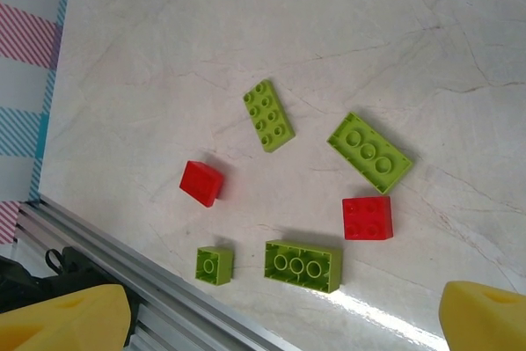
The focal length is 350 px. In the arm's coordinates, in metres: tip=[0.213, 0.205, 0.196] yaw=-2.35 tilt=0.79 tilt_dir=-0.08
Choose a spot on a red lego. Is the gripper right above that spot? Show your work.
Red lego: pixel (368, 222)
Where the gripper would land: (424, 243)
Error right in the image ≈ -0.035 m
Error up in the image ≈ 0.016 m
Image right, in the arm's axes = (cos(yaw), sin(yaw)) = (cos(-2.35), sin(-2.35)) = (-0.703, -0.711)
Image up, in the arm's axes = (-sin(yaw), cos(yaw)) = (0.711, -0.703)
Move = error right × image right + error up × image up = -0.035 × (-0.703, -0.711) + 0.016 × (0.711, -0.703) = (0.036, 0.014) m
New position = tip + move = (0.213, 0.205) + (0.036, 0.014) = (0.249, 0.219) m
Length of the move = √(0.036² + 0.014²) = 0.039 m
Lined up (within 0.02 m)? 0.039 ≥ 0.02, so no
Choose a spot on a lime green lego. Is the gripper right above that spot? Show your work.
Lime green lego: pixel (364, 148)
Where the gripper would land: (424, 243)
Error right in the image ≈ -0.038 m
Error up in the image ≈ 0.072 m
Image right, in the arm's axes = (cos(yaw), sin(yaw)) = (cos(-2.35), sin(-2.35)) = (-0.703, -0.711)
Image up, in the arm's axes = (-sin(yaw), cos(yaw)) = (0.711, -0.703)
Move = error right × image right + error up × image up = -0.038 × (-0.703, -0.711) + 0.072 × (0.711, -0.703) = (0.078, -0.024) m
New position = tip + move = (0.213, 0.205) + (0.078, -0.024) = (0.291, 0.181) m
Length of the move = √(0.078² + (-0.024)²) = 0.082 m
Lined up (within 0.02 m)? 0.082 ≥ 0.02, so no
